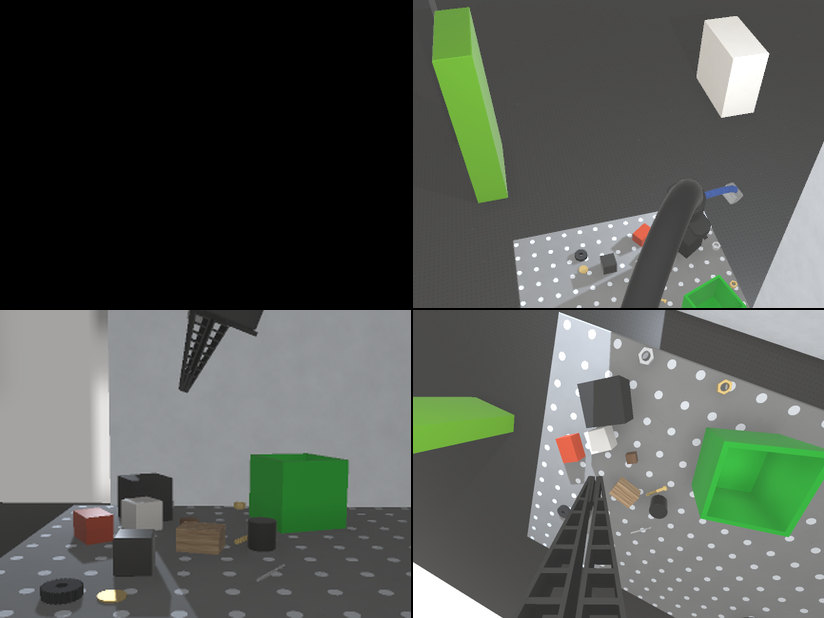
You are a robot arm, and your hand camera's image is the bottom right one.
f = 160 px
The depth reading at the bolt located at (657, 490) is 301 mm.
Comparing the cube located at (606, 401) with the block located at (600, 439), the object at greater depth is the block.
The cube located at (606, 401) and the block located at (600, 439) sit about 64 mm from each other.
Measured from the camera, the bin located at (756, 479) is 252 mm away.
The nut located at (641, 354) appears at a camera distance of 228 mm.
